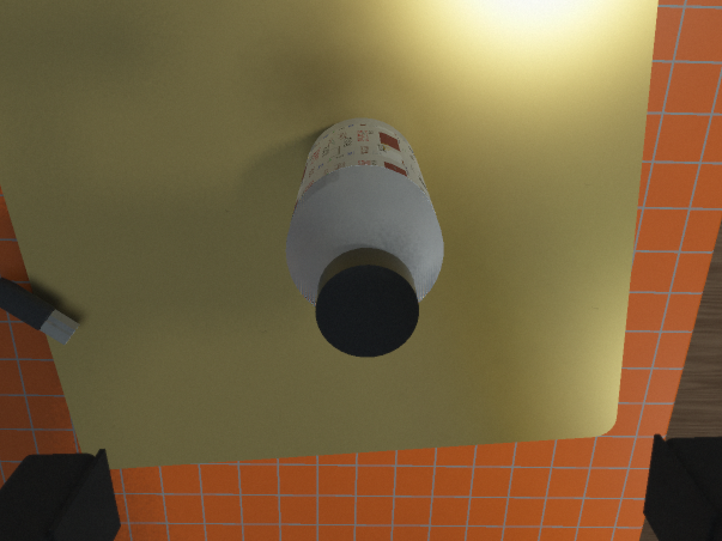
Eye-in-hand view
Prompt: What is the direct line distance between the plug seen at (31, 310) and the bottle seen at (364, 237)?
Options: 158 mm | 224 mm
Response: 224 mm

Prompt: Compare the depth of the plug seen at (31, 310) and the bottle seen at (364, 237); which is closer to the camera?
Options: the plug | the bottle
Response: the bottle

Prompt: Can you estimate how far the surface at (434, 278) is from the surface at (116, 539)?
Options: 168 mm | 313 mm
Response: 313 mm

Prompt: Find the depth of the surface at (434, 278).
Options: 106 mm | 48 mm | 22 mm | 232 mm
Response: 232 mm

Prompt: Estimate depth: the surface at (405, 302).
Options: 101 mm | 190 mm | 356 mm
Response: 190 mm

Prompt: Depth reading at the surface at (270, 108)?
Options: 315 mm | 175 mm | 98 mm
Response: 315 mm

